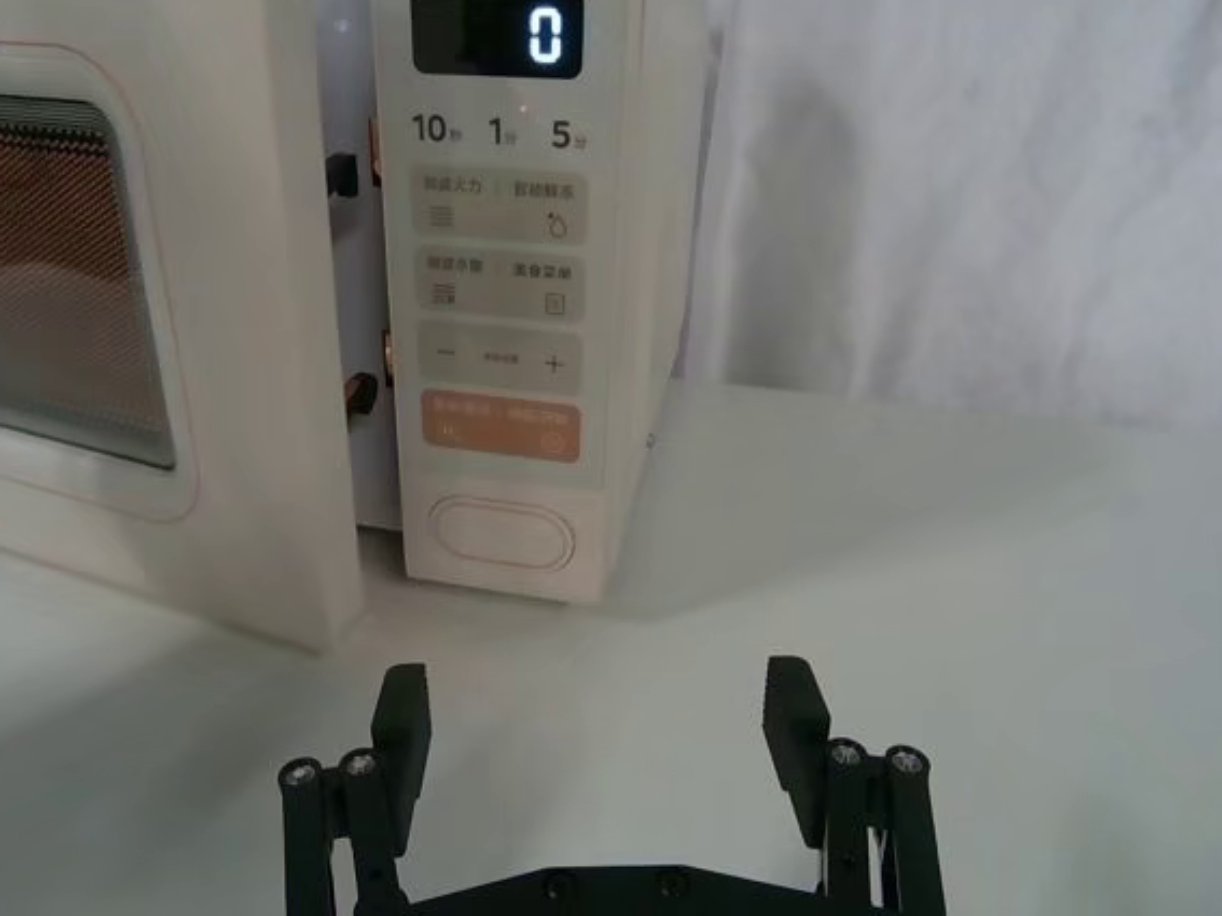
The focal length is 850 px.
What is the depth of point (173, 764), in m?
0.28
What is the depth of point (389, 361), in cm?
30.8
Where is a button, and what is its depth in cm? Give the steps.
Location: (503, 533)
Opposite edges: (430, 523), (574, 542)
Apparent size = √((574 - 430)² + (542 - 523)²) = 145 px
True size ≈ 5.6 cm
Distance from the camera = focal length × true size / apparent size = 850 × 5.6 / 145 = 32.8 cm
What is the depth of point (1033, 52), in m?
0.52
